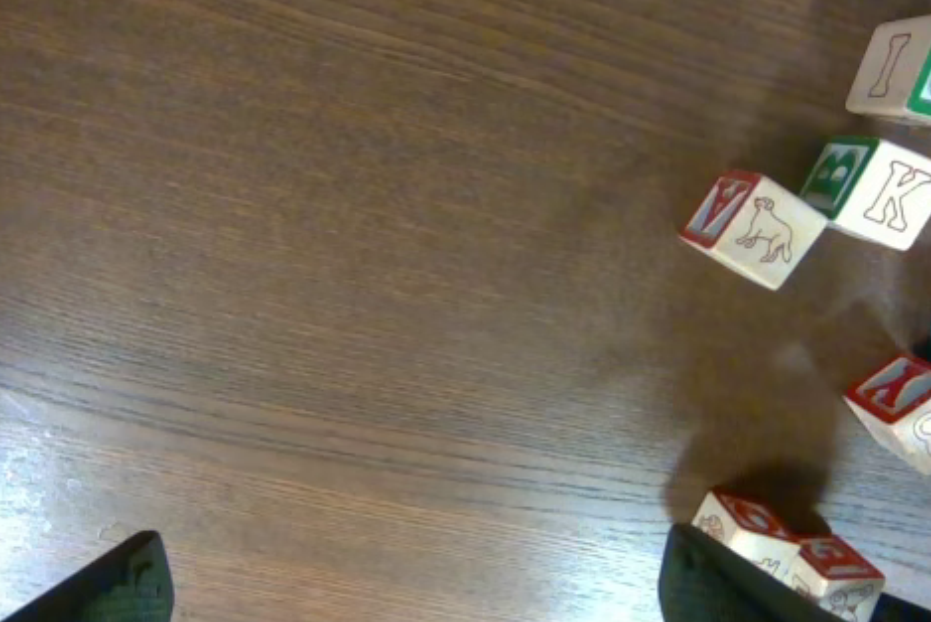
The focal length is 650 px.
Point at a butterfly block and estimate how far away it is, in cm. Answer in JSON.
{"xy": [757, 227], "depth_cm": 21.9}
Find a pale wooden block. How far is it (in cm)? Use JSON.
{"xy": [920, 414], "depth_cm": 24.4}
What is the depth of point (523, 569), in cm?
30.1
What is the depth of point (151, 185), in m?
0.239
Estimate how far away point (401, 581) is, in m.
0.301
